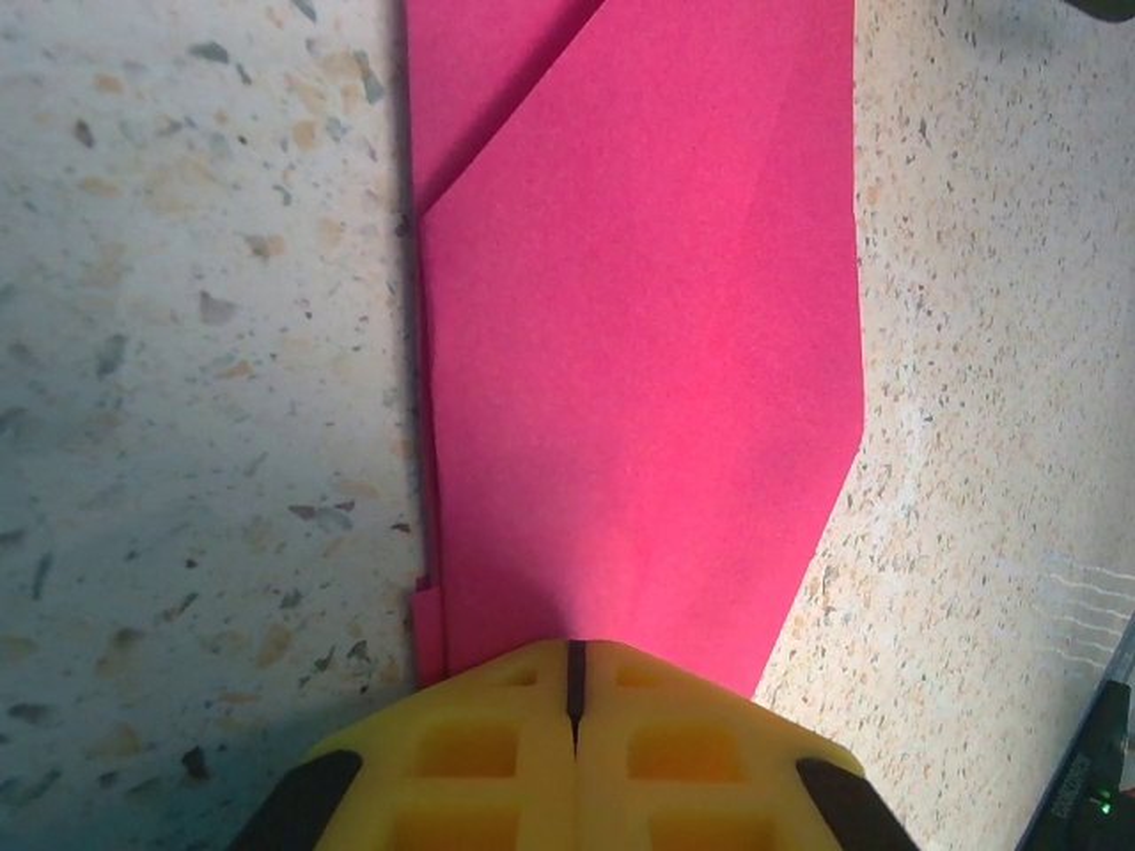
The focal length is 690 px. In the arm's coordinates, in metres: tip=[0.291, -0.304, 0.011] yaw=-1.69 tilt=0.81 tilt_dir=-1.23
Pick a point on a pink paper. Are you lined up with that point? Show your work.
Pink paper: at (639, 355)
Where the gripper would land if lowered straight down: (557, 667)
Error right in the picture ≈ 0.012 m
Error up in the picture ≈ 0.043 m
Picture right, in the arm's axes = (cos(yaw), sin(yaw)) = (cos(-1.69), sin(-1.69)) = (-0.119, -0.993)
Picture up, in the arm's axes = (-sin(yaw), cos(yaw)) = (0.993, -0.119)
Move = error right * picture right + error up * picture up = 0.012 * (-0.119, -0.993) + 0.043 * (0.993, -0.119) = (0.041, -0.017) m
Goal = tip + move = (0.291, -0.304) + (0.041, -0.017) = (0.332, -0.321) m
Distance to move = sqrt(0.041^2 + (-0.017)^2) = 0.044 m
Lined up (within 0.02 m)? 0.044 >= 0.02, so no
